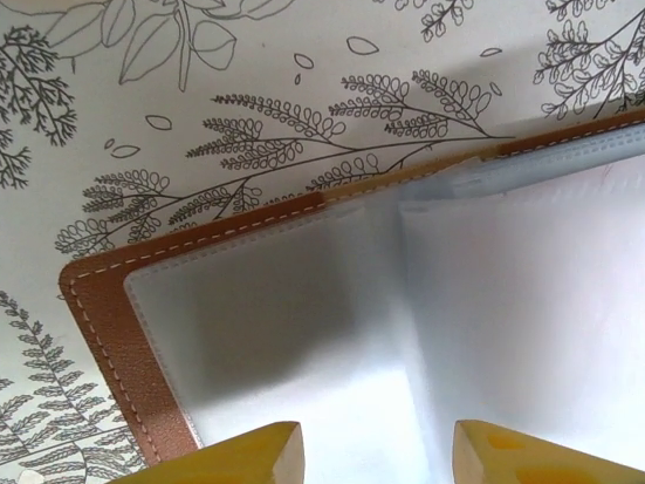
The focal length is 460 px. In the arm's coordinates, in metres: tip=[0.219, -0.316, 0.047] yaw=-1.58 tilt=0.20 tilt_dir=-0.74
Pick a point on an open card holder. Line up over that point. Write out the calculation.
Open card holder: pixel (426, 308)
Going straight down, the gripper lands at: (363, 374)
Error right in the picture: about 0.017 m
Error up in the picture: about 0.017 m
Picture right, in the arm's axes = (cos(yaw), sin(yaw)) = (cos(-1.58), sin(-1.58)) = (-0.009, -1.000)
Picture up, in the arm's axes = (-sin(yaw), cos(yaw)) = (1.000, -0.009)
Move = error right * picture right + error up * picture up = 0.017 * (-0.009, -1.000) + 0.017 * (1.000, -0.009) = (0.017, -0.017) m
Target = tip + move = (0.219, -0.316) + (0.017, -0.017) = (0.236, -0.333) m
Length of the move = sqrt(0.017^2 + (-0.017)^2) = 0.024 m
Already lined up (within 0.02 m)? 0.024 >= 0.02, so no
